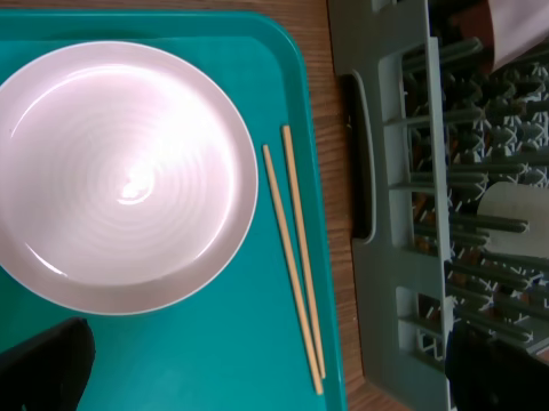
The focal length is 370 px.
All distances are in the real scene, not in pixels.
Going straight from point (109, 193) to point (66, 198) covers 1 in.
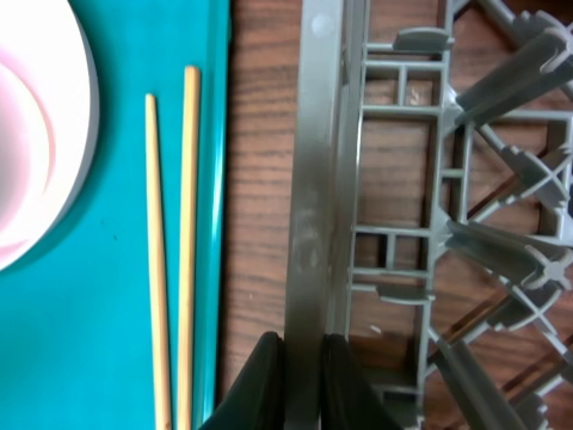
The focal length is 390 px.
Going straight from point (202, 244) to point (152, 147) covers 2 in.
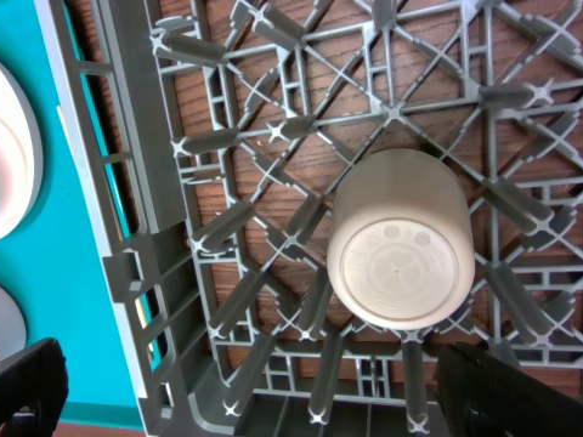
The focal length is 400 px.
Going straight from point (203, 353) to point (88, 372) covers 6 in.
